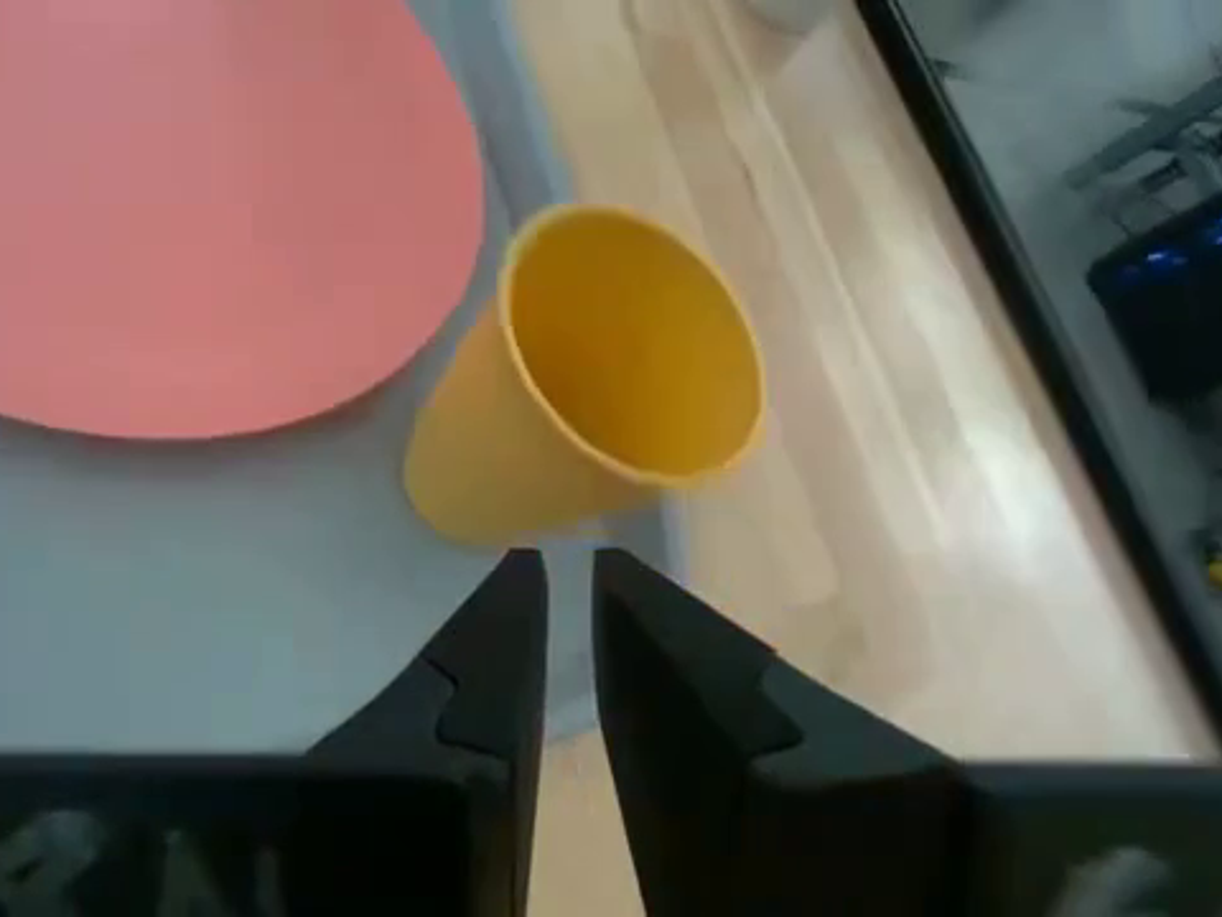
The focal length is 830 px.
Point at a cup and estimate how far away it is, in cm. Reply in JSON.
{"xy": [589, 411], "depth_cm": 27.7}
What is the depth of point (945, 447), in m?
0.441
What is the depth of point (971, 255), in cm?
53.7
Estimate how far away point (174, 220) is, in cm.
28.7
